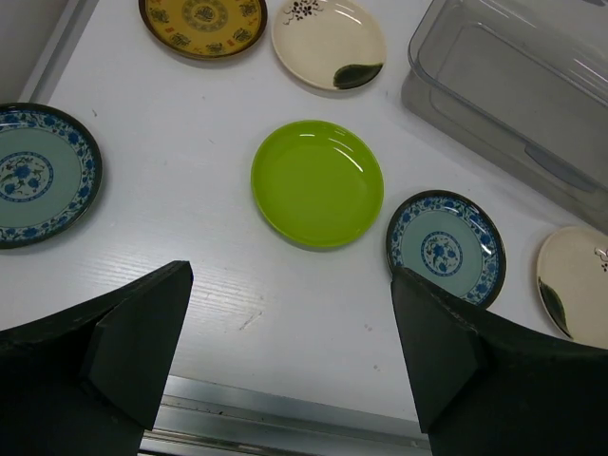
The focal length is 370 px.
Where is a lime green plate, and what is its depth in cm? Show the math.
Position in the image: (317, 185)
Endpoints: (270, 136), (364, 231)
Size in the image = √((364 − 270)² + (231 − 136)²) = 134 px
True size ≈ 14.9 cm
Distance = focal length × true size ÷ size in the image = 370 × 14.9 ÷ 134 = 41.1 cm
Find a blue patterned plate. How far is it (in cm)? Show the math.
Position in the image: (442, 237)
Endpoints: (392, 218), (506, 266)
Size in the image = √((506 − 392)² + (266 − 218)²) = 124 px
True size ≈ 15.0 cm
Distance = focal length × true size ÷ size in the image = 370 × 15.0 ÷ 124 = 44.8 cm
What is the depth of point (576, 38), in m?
0.580
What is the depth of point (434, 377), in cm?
10.0
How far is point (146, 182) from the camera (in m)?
0.390
